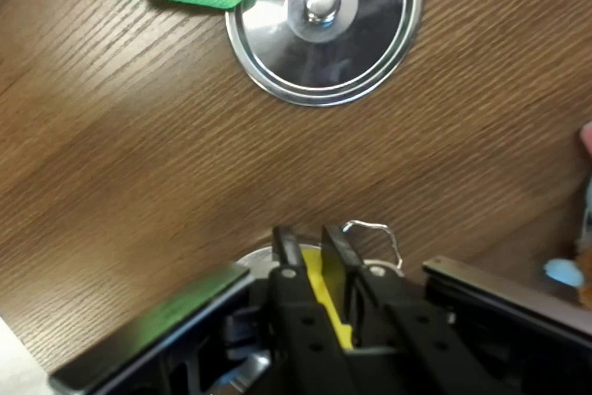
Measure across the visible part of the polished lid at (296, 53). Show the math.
Actual span ≈ 8.7 cm
Opposite edges: (234, 53), (406, 53)
Span in pixels = 406 - 234 = 172 px
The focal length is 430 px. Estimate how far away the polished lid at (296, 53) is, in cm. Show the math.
Distance from the camera = focal length · actual span / span in pixels = 430 · 8.7 / 172 = 21.7 cm
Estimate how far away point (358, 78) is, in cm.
22.0
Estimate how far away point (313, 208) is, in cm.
24.0
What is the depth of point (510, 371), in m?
0.105
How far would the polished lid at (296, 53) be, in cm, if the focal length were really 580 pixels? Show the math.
Distance from the camera = focal length · actual span / span in pixels = 580 · 8.7 / 172 = 29.3 cm
